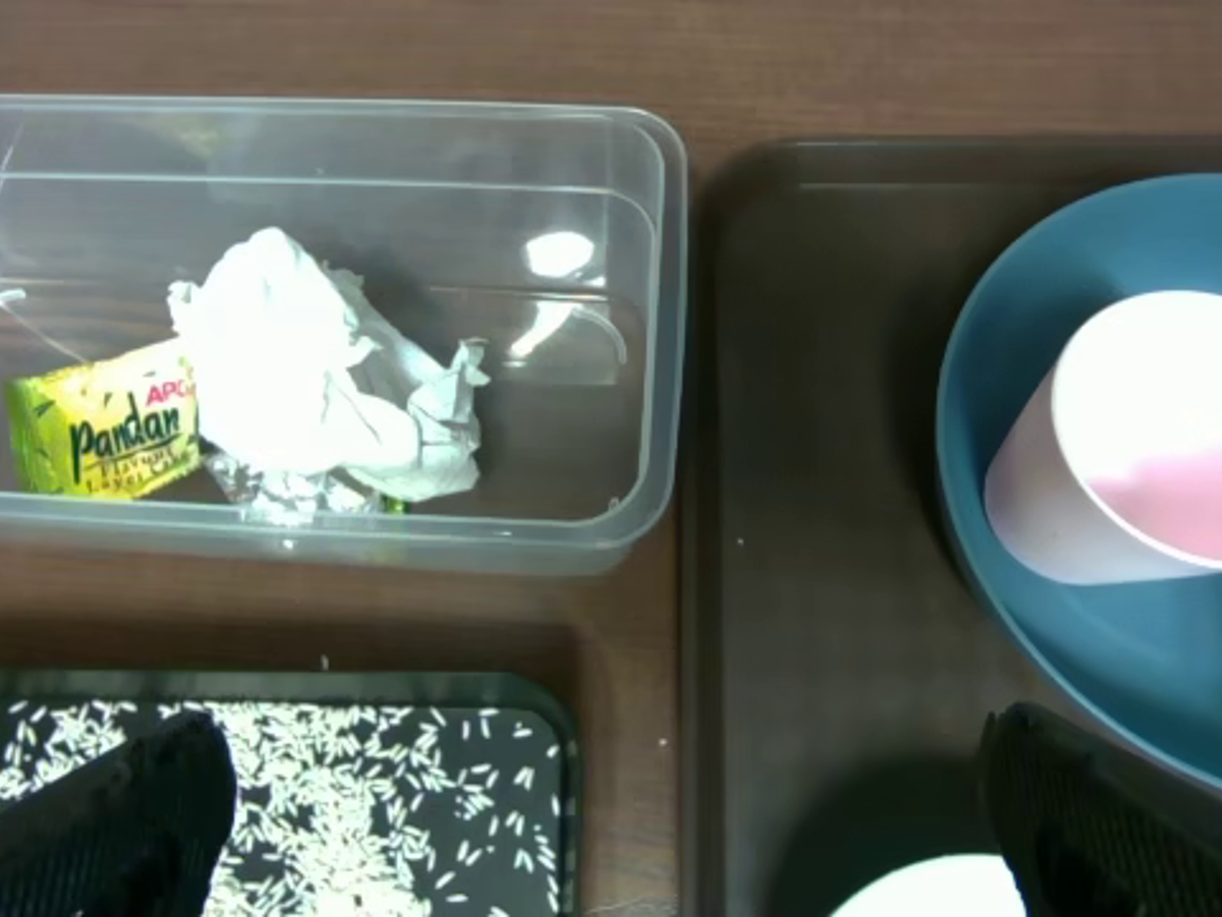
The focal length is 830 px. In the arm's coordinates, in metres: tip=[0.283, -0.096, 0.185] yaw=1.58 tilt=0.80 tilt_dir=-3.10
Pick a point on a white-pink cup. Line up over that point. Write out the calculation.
White-pink cup: at (1179, 469)
Going straight down, the gripper lands at: (612, 752)
Error right in the picture ~ 0.181 m
Error up in the picture ~ 0.085 m
Picture right, in the arm's axes = (cos(yaw), sin(yaw)) = (cos(1.58), sin(1.58)) = (-0.009, 1.000)
Picture up, in the arm's axes = (-sin(yaw), cos(yaw)) = (-1.000, -0.009)
Move = error right * picture right + error up * picture up = 0.181 * (-0.009, 1.000) + 0.085 * (-1.000, -0.009) = (-0.087, 0.180) m
Goal = tip + move = (0.283, -0.096) + (-0.087, 0.180) = (0.196, 0.084) m
Distance to move = sqrt((-0.087)**2 + 0.180**2) = 0.200 m
Lined up before the move (within 0.02 m)? 0.200 >= 0.02, so no
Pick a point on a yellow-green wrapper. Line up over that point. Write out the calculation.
Yellow-green wrapper: at (103, 416)
Going straight down, the gripper lands at: (612, 752)
Error right in the picture ~ -0.191 m
Error up in the picture ~ 0.118 m
Picture right, in the arm's axes = (cos(yaw), sin(yaw)) = (cos(1.58), sin(1.58)) = (-0.009, 1.000)
Picture up, in the arm's axes = (-sin(yaw), cos(yaw)) = (-1.000, -0.009)
Move = error right * picture right + error up * picture up = -0.191 * (-0.009, 1.000) + 0.118 * (-1.000, -0.009) = (-0.116, -0.192) m
Goal = tip + move = (0.283, -0.096) + (-0.116, -0.192) = (0.167, -0.288) m
Distance to move = sqrt((-0.116)**2 + (-0.192)**2) = 0.224 m
Lined up before the move (within 0.02 m)? 0.224 >= 0.02, so no
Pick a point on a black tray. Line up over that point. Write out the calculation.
Black tray: at (851, 661)
Going straight down, the gripper lands at: (612, 752)
Error right in the picture ~ 0.081 m
Error up in the picture ~ 0.030 m
Picture right, in the arm's axes = (cos(yaw), sin(yaw)) = (cos(1.58), sin(1.58)) = (-0.009, 1.000)
Picture up, in the arm's axes = (-sin(yaw), cos(yaw)) = (-1.000, -0.009)
Move = error right * picture right + error up * picture up = 0.081 * (-0.009, 1.000) + 0.030 * (-1.000, -0.009) = (-0.031, 0.081) m
Goal = tip + move = (0.283, -0.096) + (-0.031, 0.081) = (0.252, -0.015) m
Distance to move = sqrt((-0.031)**2 + 0.081**2) = 0.087 m
Lined up before the move (within 0.02 m)? 0.087 >= 0.02, so no
